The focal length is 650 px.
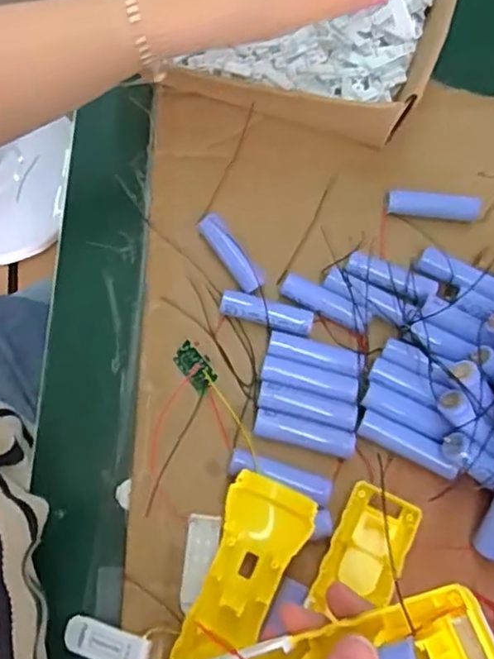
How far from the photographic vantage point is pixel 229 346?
0.468m

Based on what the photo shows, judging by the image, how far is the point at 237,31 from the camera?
0.368 m

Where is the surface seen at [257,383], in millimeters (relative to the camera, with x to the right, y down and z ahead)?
(5, 34, 451)

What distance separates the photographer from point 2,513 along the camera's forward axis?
30.2 cm

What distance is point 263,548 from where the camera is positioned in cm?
40.5

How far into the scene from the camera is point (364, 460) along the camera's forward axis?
1.456 feet

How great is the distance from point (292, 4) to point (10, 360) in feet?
1.197

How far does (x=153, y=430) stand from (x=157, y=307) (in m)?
0.090

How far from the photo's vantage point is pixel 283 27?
37.4 cm

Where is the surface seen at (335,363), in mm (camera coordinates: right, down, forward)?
(58, 20, 453)

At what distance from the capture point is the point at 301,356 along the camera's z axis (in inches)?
17.81

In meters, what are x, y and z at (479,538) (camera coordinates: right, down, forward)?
(0.140, 0.125, 0.424)

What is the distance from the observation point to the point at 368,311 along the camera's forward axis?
1.522 feet

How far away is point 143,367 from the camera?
46.2cm

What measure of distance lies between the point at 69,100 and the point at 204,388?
0.210 m
